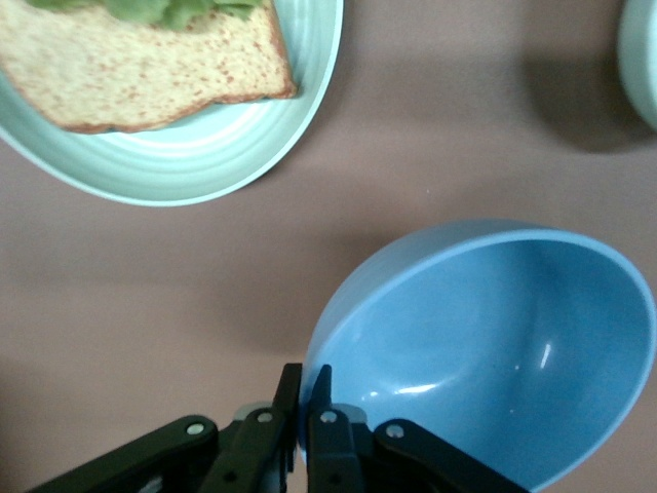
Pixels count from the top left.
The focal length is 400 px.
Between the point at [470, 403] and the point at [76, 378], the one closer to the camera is the point at [470, 403].
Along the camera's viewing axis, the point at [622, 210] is 25 cm out.
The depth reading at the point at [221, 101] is 21 cm.
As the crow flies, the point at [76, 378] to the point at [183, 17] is 28 cm.
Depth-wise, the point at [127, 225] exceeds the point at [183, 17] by 8 cm.
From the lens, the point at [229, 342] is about 29 cm away.
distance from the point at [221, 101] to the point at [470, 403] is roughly 20 cm
